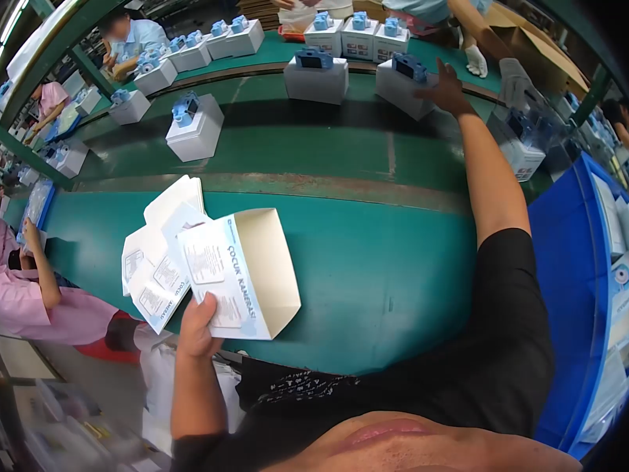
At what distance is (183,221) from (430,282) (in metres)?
0.48

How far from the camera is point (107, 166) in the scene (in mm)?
583

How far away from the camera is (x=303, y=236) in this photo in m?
0.43

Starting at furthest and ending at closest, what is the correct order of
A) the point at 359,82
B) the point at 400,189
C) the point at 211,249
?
the point at 359,82, the point at 400,189, the point at 211,249

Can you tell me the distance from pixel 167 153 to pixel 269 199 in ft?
1.26

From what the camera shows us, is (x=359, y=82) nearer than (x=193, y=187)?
No

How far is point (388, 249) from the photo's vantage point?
0.40 metres

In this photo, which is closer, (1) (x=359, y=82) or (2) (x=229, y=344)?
(2) (x=229, y=344)

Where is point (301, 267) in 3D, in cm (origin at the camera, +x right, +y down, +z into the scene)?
(-2.3, 5.5, 41.5)

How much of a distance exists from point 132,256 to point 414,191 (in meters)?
0.61

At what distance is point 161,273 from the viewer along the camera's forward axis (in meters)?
0.39

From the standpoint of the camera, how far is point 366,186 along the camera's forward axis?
1.483 feet

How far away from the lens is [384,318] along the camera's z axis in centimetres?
37.3

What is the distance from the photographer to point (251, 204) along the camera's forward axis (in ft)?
1.50

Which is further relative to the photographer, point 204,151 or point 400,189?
point 204,151

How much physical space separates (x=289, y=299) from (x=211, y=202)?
27.0 centimetres

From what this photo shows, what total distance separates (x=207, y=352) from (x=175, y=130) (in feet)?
1.52

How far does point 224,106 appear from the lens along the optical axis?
1.929 feet

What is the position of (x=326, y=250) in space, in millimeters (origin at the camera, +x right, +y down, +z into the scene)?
(21, 25, 415)

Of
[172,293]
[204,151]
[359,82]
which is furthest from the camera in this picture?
[359,82]

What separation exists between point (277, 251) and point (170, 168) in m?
0.41

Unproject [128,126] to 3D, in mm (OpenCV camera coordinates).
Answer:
(-701, -432, 652)

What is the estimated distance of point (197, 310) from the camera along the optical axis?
10.21 inches
